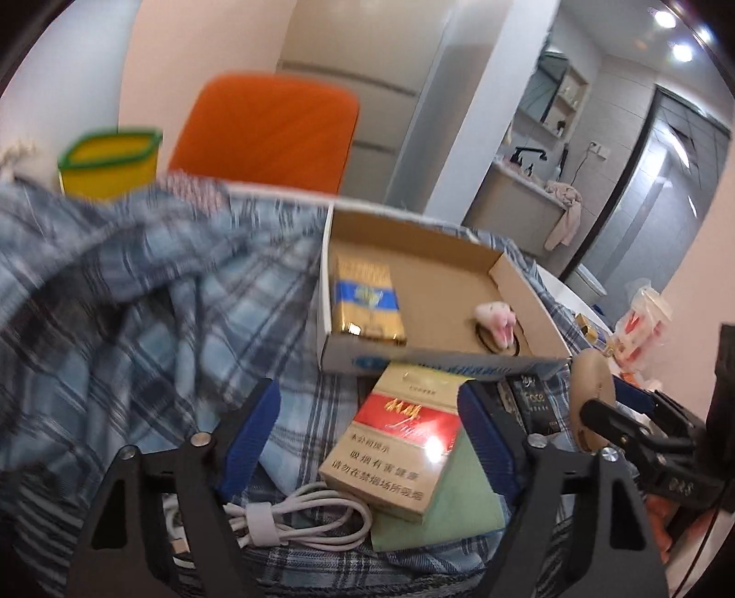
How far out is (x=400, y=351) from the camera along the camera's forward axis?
0.18 metres

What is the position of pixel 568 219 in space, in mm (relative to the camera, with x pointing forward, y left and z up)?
(1385, -1284, 555)

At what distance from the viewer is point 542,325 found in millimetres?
270

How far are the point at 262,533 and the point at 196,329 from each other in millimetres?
127

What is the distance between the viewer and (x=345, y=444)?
131 millimetres

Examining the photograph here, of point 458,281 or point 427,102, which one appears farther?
point 427,102

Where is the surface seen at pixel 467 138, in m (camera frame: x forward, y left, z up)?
(1.023, -0.445, 0.737)

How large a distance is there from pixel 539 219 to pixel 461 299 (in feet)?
5.08

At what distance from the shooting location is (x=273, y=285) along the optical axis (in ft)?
0.78

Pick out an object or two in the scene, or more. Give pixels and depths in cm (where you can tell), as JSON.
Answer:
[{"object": "red-and-gold carton", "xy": [395, 437], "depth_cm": 13.1}, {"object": "green sheet", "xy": [460, 506], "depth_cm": 11.5}, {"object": "coiled white cable", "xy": [299, 515]}]

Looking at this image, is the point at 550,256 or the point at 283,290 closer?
the point at 283,290

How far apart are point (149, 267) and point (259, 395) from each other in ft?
0.47

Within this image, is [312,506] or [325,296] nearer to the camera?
[312,506]

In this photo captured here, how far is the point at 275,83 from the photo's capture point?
1.184ft

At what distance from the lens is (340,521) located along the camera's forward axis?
0.11 m

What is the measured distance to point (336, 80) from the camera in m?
0.71

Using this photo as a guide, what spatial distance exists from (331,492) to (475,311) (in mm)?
225

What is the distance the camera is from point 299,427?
155 mm
